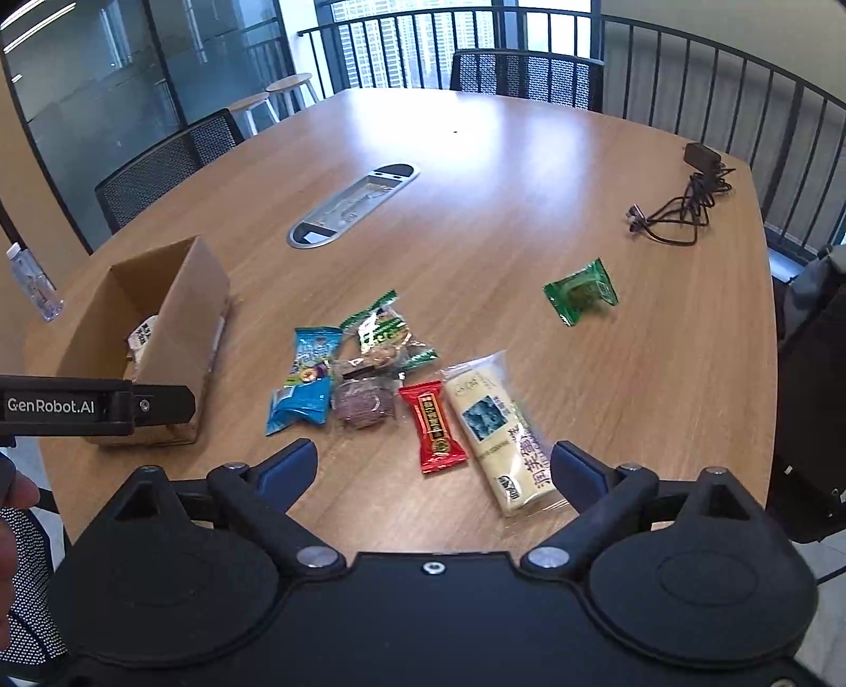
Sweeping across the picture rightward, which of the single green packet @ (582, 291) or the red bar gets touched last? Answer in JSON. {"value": "the single green packet"}
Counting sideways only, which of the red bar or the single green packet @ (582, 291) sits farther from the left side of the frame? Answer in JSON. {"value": "the single green packet"}
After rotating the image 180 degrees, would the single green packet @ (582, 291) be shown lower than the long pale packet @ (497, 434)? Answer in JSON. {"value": "yes"}
